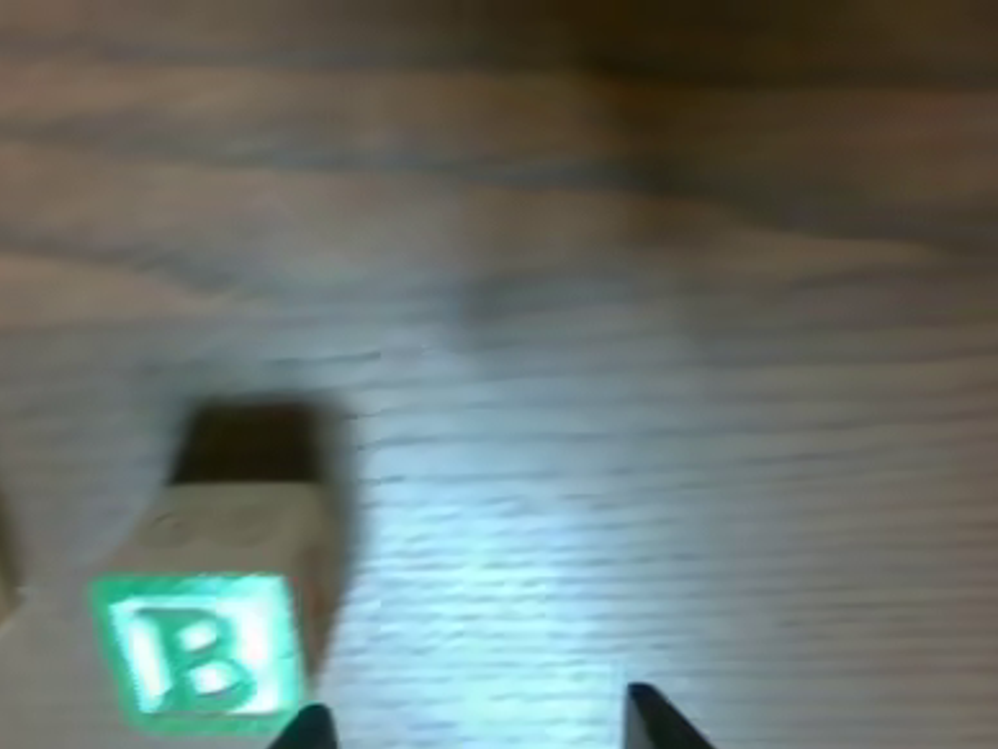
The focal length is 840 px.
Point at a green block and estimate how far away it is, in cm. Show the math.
Pixel: (196, 631)
Opposite edges: (106, 653), (302, 653)
Size in pixels = 302 - 106 = 196 px
True size ~ 3.0 cm
Depth = focal length * true size / size in pixels = 840 * 3.0 / 196 = 12.9 cm
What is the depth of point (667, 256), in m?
0.126
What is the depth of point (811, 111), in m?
0.116
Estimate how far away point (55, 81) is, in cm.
12.3
